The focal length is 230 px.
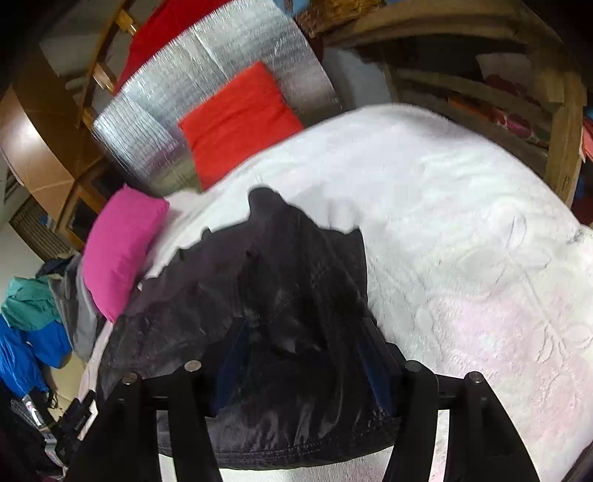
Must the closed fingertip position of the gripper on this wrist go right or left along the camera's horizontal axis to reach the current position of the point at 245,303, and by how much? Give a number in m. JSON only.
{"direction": "left", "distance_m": 0.049}

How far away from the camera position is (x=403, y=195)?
0.26 m

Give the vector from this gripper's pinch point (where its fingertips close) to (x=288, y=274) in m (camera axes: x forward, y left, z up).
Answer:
(0.059, 0.011, 0.025)

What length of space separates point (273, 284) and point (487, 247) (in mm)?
209

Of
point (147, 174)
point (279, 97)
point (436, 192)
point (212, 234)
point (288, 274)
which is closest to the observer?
point (288, 274)

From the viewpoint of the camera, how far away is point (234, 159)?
2.117 ft

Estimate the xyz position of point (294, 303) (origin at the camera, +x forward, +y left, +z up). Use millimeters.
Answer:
(171, 4, -33)

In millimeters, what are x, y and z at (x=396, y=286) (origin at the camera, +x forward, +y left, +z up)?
(199, -90, -24)

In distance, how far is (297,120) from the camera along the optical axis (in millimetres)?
643

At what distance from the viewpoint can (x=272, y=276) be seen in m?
0.20

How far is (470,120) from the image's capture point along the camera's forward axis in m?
0.43

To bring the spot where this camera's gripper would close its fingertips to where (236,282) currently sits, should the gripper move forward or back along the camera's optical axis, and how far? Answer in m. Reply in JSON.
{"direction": "forward", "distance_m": 0.085}

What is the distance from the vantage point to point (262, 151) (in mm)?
631

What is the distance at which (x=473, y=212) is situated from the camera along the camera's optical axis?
0.19 metres

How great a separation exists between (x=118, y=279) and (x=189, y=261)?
1.065 feet

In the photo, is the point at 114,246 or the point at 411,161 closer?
the point at 411,161

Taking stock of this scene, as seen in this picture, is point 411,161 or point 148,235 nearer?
point 411,161

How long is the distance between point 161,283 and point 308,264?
0.944ft

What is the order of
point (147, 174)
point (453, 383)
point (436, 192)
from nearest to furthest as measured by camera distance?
point (453, 383)
point (436, 192)
point (147, 174)

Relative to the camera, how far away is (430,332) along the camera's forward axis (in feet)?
0.52

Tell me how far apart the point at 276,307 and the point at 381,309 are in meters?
0.09

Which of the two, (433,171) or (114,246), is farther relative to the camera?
(114,246)

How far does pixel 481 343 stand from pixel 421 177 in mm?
219

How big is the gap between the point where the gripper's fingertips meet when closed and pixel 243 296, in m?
0.09

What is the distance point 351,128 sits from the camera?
1.456 ft

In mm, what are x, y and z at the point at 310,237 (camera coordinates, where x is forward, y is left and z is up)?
(207, -9, 21)

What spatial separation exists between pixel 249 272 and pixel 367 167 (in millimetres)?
244
